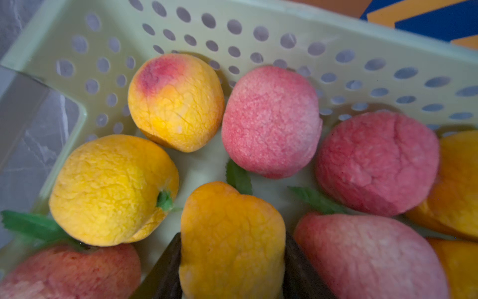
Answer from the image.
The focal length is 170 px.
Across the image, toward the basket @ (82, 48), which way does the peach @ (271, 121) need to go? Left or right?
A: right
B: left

B

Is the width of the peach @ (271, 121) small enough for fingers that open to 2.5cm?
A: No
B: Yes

A

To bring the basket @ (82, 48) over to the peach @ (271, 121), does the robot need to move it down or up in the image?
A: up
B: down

B

